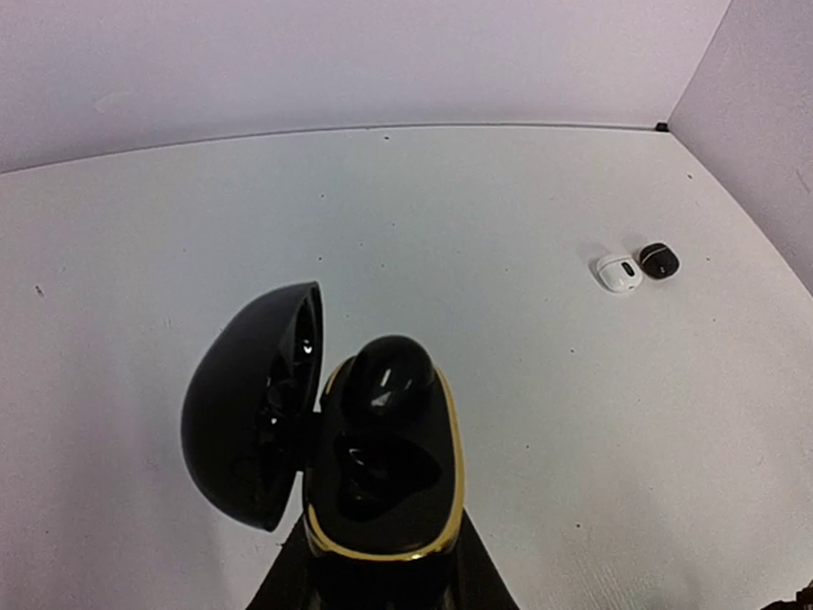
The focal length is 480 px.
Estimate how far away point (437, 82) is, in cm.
60.9
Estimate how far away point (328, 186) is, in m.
0.51
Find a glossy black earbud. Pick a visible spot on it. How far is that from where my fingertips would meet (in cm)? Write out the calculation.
Where the fingertips would meet: at (384, 526), depth ~ 9.3 cm
Glossy black earbud: at (390, 380), depth ~ 8.3 cm
Forward = object depth - fingertip depth = 8.3 - 9.3 = -1.0 cm
Right of the fingertips ~ 0.1 cm
Down from the fingertips ~ -3.5 cm
Total distance = sqrt(forward**2 + right**2 + down**2) = sqrt((-1.0)**2 + 0.1**2 + (-3.5)**2) = 3.6 cm
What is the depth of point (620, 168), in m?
0.67
